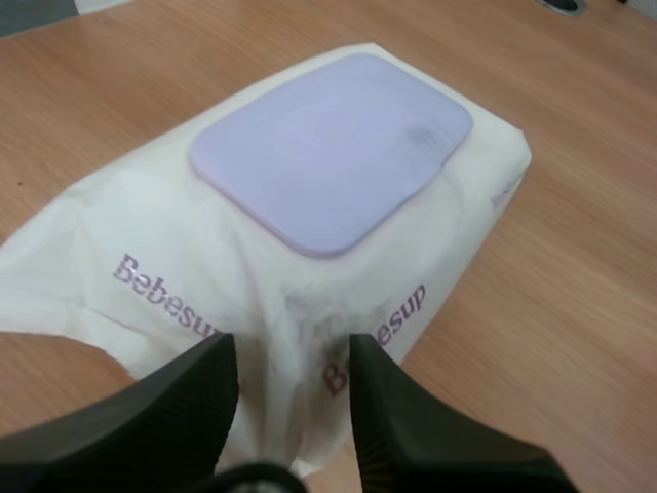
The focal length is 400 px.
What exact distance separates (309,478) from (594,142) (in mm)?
329

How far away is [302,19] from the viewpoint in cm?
32.5

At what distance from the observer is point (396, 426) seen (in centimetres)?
6.4

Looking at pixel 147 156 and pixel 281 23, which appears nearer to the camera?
pixel 147 156

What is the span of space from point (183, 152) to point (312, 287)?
6.3 centimetres

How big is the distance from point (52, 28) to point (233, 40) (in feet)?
0.372

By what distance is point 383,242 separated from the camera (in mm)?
128

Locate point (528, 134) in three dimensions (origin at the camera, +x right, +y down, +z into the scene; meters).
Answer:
(0.149, -0.087, 0.308)

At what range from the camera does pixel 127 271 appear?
12.2 centimetres

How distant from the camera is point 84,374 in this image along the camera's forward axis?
154 millimetres

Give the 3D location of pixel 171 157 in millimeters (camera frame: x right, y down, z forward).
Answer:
(-53, -29, 129)

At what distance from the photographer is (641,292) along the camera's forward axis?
0.799 ft

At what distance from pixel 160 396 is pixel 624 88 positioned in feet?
1.566

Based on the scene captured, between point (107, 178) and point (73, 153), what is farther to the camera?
point (73, 153)

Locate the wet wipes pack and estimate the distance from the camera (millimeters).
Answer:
(155,248), 121 millimeters

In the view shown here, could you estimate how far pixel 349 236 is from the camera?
0.121 m

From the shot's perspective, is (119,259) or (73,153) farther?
(73,153)

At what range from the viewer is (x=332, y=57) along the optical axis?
0.614 feet
